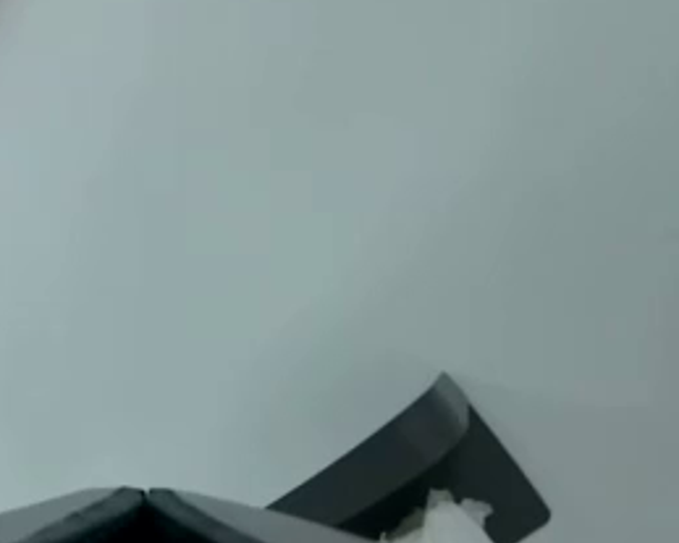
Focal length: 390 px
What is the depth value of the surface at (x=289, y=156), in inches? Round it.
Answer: 13 in or so.
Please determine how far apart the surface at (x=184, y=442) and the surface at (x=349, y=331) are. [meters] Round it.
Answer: Best guess: 0.17 m.
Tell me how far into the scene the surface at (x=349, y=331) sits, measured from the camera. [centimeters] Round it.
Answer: About 29 cm from the camera.
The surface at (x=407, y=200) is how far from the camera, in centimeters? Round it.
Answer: The surface at (x=407, y=200) sits about 29 cm away.
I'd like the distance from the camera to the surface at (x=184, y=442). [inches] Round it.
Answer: Roughly 12 in.
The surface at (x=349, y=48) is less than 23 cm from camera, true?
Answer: no
